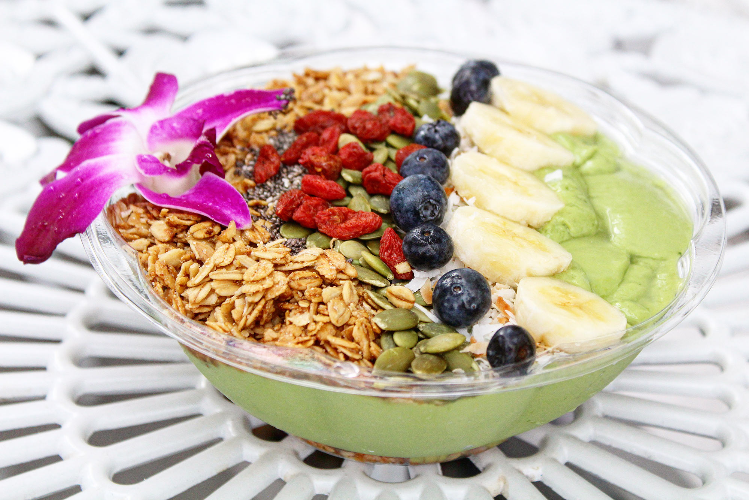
The banana slice at <504, 247> length? Tell me briefly.
Best guess, 3.4cm.
3.7cm: is the blueberry at <461, 297> wider than that?
no
